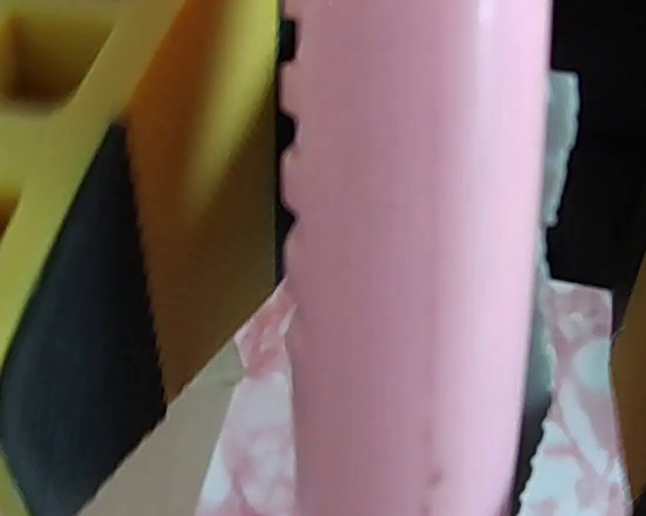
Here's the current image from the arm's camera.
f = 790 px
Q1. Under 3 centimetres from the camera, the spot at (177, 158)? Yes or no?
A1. No

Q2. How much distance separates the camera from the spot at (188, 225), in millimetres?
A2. 67 millimetres

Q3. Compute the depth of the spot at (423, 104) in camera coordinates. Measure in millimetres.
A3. 37 millimetres

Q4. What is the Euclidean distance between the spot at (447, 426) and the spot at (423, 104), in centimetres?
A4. 1.7 centimetres

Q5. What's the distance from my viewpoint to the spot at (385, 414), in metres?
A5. 0.042 metres

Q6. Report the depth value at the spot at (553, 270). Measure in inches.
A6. 4.6 inches

